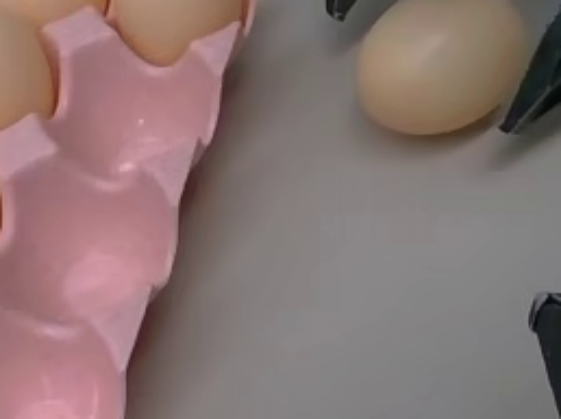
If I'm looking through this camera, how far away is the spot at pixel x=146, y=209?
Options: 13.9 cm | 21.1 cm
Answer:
21.1 cm
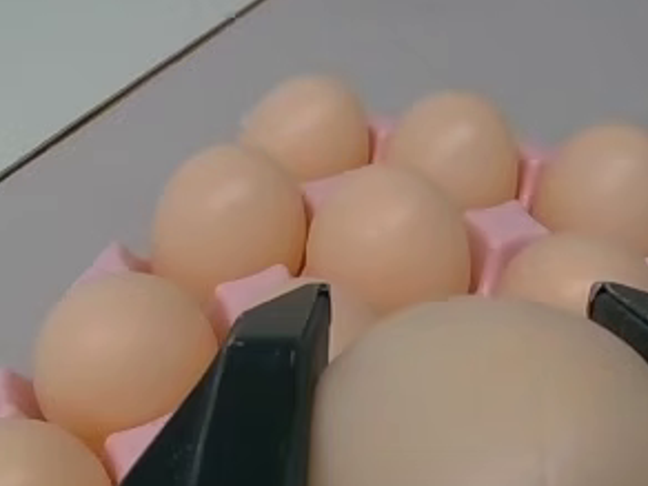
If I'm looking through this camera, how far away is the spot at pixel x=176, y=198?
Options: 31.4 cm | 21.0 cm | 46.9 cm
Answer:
21.0 cm
